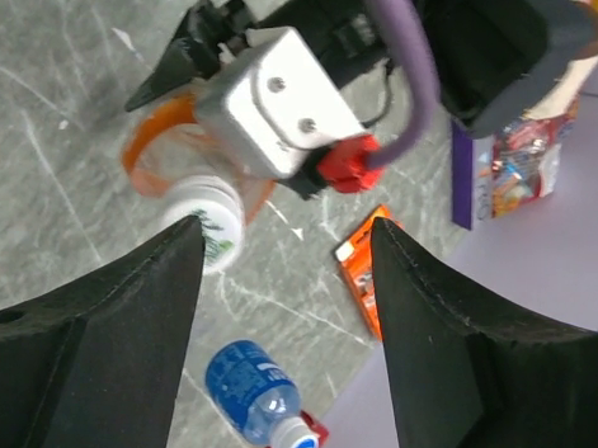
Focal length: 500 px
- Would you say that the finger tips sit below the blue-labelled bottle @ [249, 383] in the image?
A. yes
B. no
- B
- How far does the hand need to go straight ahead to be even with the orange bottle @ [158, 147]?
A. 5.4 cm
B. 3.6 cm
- A
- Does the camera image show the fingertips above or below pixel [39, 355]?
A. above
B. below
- A
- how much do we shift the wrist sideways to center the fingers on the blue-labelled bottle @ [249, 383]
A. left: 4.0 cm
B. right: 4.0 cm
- A
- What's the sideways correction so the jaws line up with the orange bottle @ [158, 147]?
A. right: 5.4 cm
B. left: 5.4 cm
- B
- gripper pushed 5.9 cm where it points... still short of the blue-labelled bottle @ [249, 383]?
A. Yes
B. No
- B
